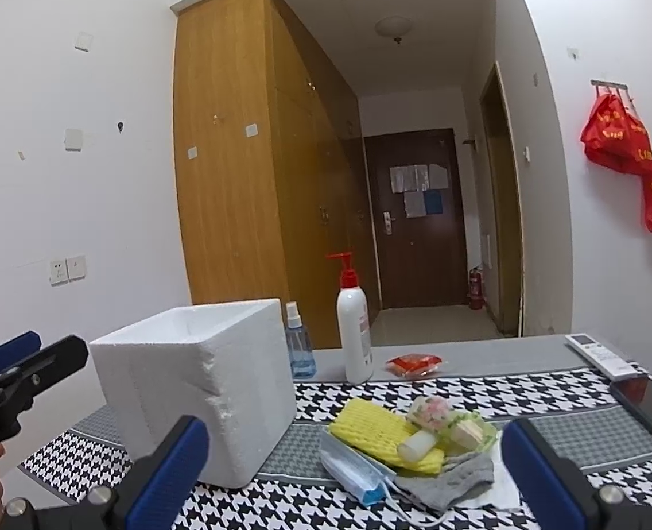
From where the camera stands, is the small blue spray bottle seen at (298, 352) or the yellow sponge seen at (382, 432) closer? the yellow sponge
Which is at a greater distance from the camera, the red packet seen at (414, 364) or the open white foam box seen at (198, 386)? the red packet
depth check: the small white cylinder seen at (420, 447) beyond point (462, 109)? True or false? false
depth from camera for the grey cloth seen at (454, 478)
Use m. about 0.249m
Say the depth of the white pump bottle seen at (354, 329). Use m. about 0.510m
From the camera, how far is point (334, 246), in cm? about 247.1cm
